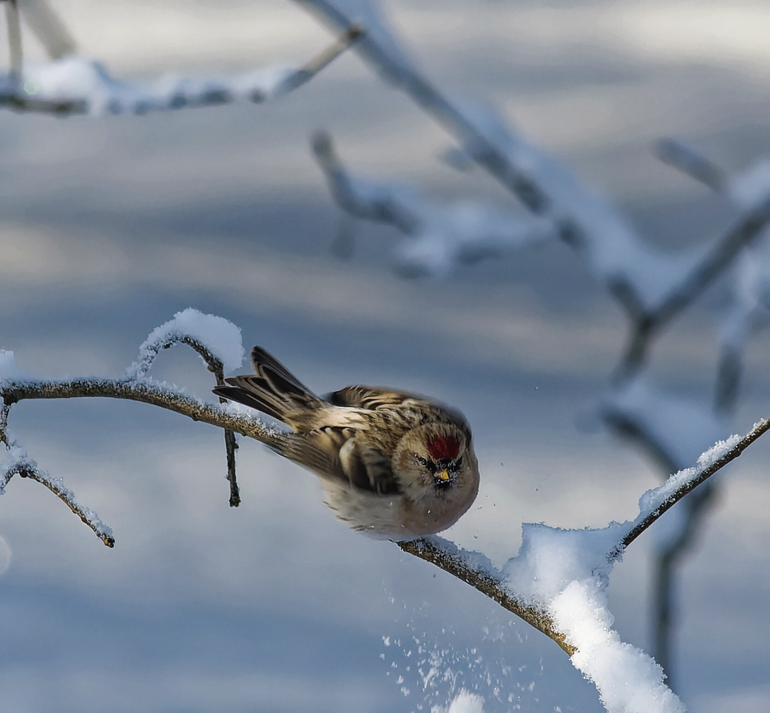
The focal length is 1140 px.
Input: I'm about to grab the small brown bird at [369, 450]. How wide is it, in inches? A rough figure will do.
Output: 2
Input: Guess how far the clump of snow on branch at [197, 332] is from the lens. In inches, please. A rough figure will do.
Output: 17
